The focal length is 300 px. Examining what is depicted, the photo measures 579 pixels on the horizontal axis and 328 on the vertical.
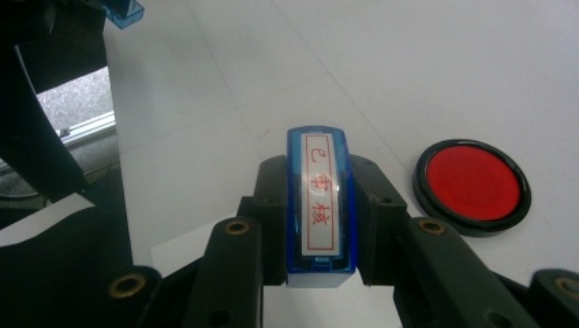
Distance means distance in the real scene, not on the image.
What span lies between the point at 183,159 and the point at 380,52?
20.9 cm

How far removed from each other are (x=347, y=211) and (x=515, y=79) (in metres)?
0.258

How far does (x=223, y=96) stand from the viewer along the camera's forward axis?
275 mm

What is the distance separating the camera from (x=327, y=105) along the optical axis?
257 mm

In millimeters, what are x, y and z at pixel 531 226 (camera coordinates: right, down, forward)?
(153, 40, 186)

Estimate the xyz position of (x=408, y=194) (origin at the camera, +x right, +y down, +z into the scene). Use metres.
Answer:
(0.083, 0.022, 0.205)

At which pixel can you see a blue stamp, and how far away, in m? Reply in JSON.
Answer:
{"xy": [318, 205], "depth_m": 0.086}

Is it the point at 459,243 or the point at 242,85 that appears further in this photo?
the point at 242,85

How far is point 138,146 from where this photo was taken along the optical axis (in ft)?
0.829

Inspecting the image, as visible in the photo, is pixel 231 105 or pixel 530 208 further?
pixel 231 105

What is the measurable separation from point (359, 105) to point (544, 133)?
138 mm

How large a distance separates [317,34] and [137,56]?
0.196 meters

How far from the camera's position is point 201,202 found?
0.218 m

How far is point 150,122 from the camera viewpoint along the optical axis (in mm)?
266

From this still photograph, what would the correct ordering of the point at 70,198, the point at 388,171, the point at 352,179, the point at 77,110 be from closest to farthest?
1. the point at 352,179
2. the point at 388,171
3. the point at 70,198
4. the point at 77,110

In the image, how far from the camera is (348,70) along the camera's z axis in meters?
0.278

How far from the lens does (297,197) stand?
8.8 centimetres

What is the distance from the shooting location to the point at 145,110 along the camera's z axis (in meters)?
0.275
